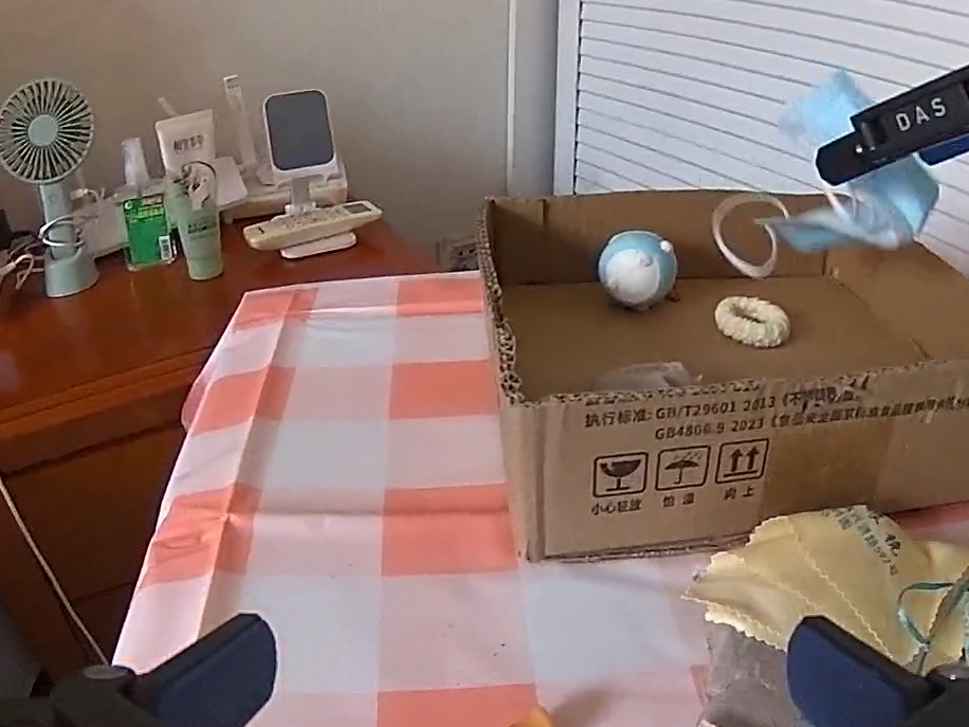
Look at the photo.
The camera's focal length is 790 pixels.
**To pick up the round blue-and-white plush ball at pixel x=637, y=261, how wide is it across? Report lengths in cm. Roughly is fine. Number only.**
4

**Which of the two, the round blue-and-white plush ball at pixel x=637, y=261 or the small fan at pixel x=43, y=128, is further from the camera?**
small fan

